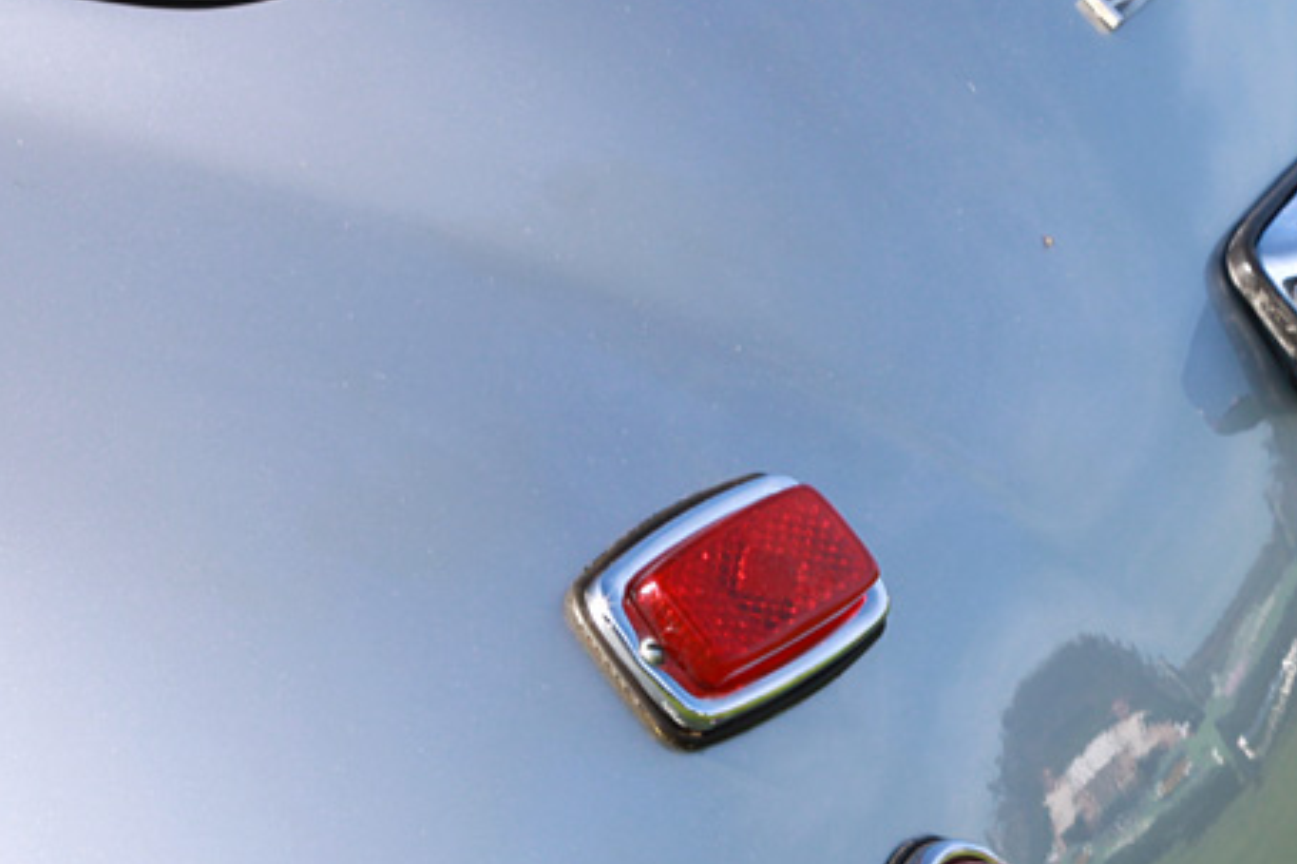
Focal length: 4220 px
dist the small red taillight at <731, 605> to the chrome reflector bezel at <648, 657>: 0.03 meters
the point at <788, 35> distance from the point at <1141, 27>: 0.13 meters
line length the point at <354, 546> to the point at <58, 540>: 0.08 meters
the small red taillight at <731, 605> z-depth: 1.23 meters
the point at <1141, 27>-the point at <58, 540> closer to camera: the point at <58, 540>
